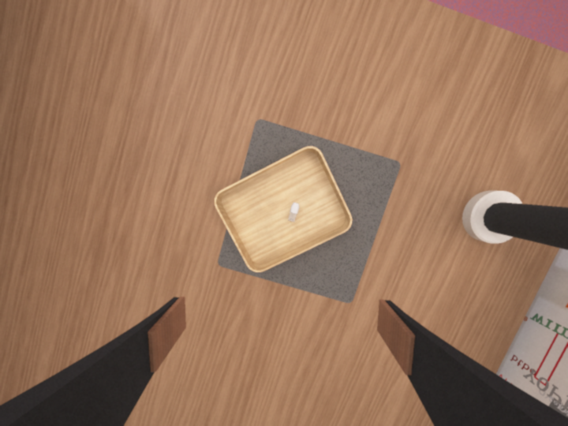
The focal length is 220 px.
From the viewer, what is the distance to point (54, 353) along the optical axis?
1.429 ft

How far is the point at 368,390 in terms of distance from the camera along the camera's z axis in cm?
43.7

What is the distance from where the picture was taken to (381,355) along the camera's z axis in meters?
0.43

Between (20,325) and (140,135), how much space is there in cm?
43.8

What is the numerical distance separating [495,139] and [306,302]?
433mm

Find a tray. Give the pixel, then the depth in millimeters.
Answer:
(271,203), 392 millimeters

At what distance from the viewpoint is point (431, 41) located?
361 mm

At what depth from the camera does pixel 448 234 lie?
0.40 metres

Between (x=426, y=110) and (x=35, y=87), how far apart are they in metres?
0.66

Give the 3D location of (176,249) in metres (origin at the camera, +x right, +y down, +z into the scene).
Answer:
(-0.197, 0.067, 0.408)

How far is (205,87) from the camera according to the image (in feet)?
1.23

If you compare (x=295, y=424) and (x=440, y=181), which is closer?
(x=440, y=181)

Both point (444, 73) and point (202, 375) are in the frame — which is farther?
point (202, 375)

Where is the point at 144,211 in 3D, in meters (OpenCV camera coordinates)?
(-0.250, -0.002, 0.400)

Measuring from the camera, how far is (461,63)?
1.197 feet

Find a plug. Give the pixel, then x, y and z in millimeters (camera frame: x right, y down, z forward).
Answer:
[293, 211], at (17, -2, 382)

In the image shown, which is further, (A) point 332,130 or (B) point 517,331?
(B) point 517,331

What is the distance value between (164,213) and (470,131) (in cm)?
54.8

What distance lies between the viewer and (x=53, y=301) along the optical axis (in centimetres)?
42.3
